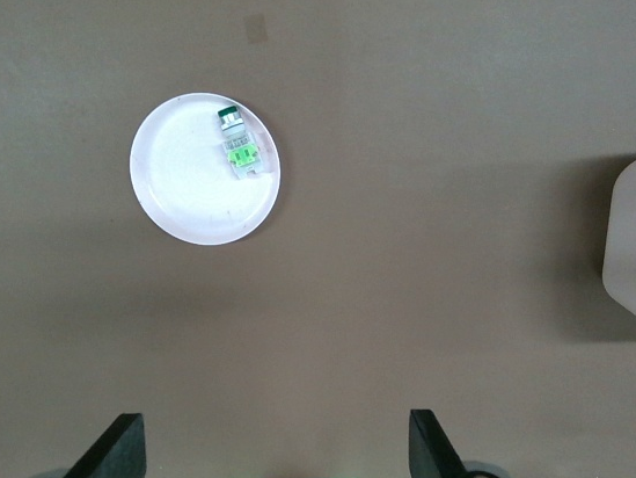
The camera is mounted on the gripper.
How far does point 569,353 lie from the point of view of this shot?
Around 24.9 in.
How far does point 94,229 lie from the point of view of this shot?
Around 22.9 in.
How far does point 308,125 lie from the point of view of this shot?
Around 21.8 in.
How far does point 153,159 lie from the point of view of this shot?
Around 22.0 in.
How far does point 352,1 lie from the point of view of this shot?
Around 20.5 in.
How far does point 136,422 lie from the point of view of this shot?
Around 5.6 in.
